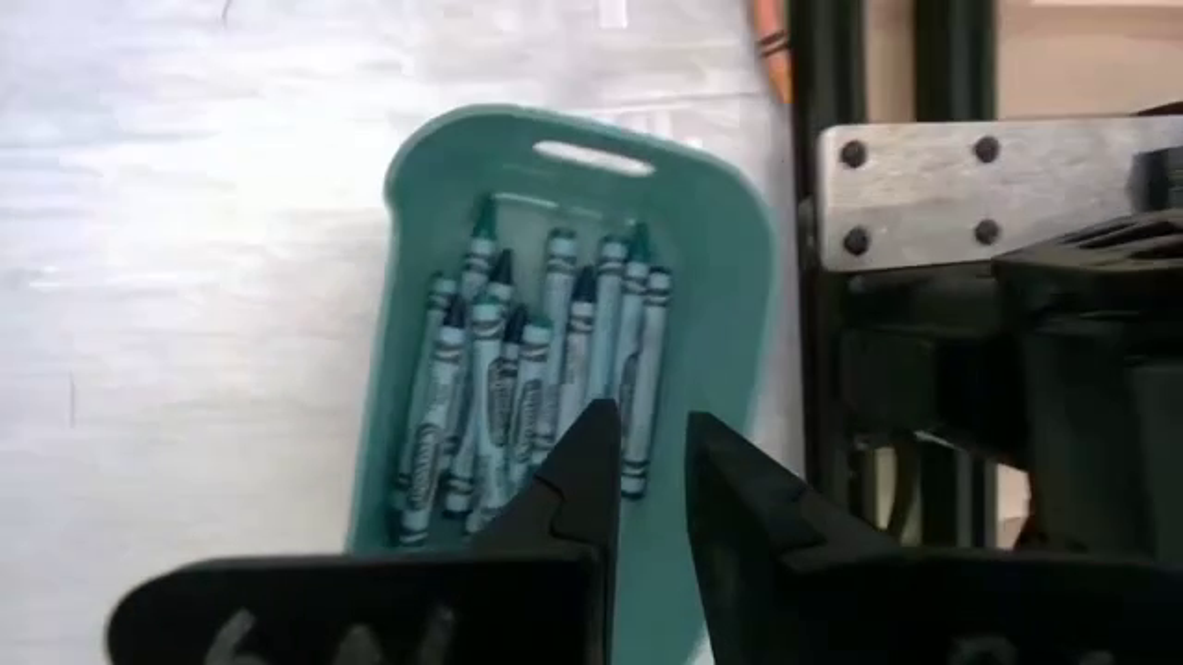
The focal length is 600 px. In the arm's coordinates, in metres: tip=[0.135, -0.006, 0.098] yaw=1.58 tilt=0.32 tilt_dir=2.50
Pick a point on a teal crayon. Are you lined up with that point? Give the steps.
Teal crayon: pixel (638, 435)
Going straight down, the gripper lands at: (575, 362)
Error right in the image ~ 0.022 m
Error up in the image ~ -0.026 m
Image right, in the arm's axes = (cos(yaw), sin(yaw)) = (cos(1.58), sin(1.58)) = (-0.009, 1.000)
Image up, in the arm's axes = (-sin(yaw), cos(yaw)) = (-1.000, -0.009)
Move = error right * image right + error up * image up = 0.022 * (-0.009, 1.000) + (-0.026) * (-1.000, -0.009) = (0.026, 0.022) m
Target = tip + move = (0.135, -0.006) + (0.026, 0.022) = (0.161, 0.016) m
Length of the move = sqrt(0.026**2 + 0.022**2) = 0.034 m
Lined up (within 0.02 m)? 0.034 >= 0.02, so no
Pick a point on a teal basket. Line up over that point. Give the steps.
Teal basket: pixel (577, 174)
Going straight down, the gripper lands at: (575, 362)
Error right in the image ~ -0.001 m
Error up in the image ~ 0.058 m
Image right, in the arm's axes = (cos(yaw), sin(yaw)) = (cos(1.58), sin(1.58)) = (-0.009, 1.000)
Image up, in the arm's axes = (-sin(yaw), cos(yaw)) = (-1.000, -0.009)
Move = error right * image right + error up * image up = -0.001 * (-0.009, 1.000) + 0.058 * (-1.000, -0.009) = (-0.058, -0.002) m
Target = tip + move = (0.135, -0.006) + (-0.058, -0.002) = (0.077, -0.008) m
Length of the move = sqrt((-0.058)**2 + (-0.002)**2) = 0.058 m
Lined up before the move (within 0.02 m)? 0.058 >= 0.02, so no
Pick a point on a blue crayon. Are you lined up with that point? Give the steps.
Blue crayon: pixel (426, 444)
Going straight down, the gripper lands at: (575, 362)
Error right in the image ~ -0.048 m
Error up in the image ~ -0.025 m
Image right, in the arm's axes = (cos(yaw), sin(yaw)) = (cos(1.58), sin(1.58)) = (-0.009, 1.000)
Image up, in the arm's axes = (-sin(yaw), cos(yaw)) = (-1.000, -0.009)
Move = error right * image right + error up * image up = -0.048 * (-0.009, 1.000) + (-0.025) * (-1.000, -0.009) = (0.025, -0.048) m
Target = tip + move = (0.135, -0.006) + (0.025, -0.048) = (0.160, -0.054) m
Length of the move = sqrt(0.025**2 + (-0.048)**2) = 0.054 m
Lined up (within 0.02 m)? 0.054 >= 0.02, so no
